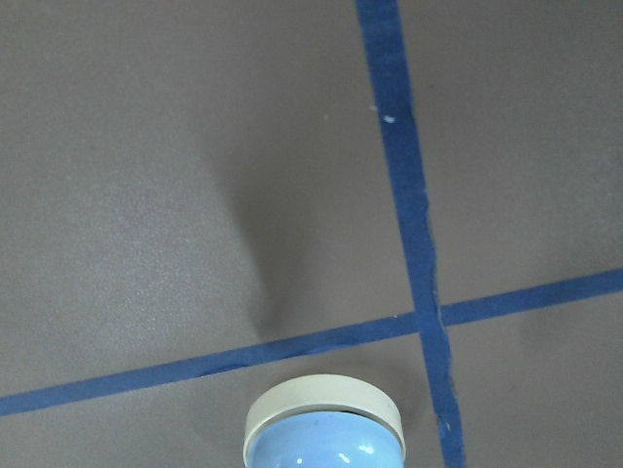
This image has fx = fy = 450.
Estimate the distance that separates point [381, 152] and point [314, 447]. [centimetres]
Roughly 10.1cm in a straight line.
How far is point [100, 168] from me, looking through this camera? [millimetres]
That's 134mm.
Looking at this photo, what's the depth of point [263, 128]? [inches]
The depth is 5.1in.
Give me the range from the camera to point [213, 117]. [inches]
It's 5.0in away.
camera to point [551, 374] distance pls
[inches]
7.0in, roughly.
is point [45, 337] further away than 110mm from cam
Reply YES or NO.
YES
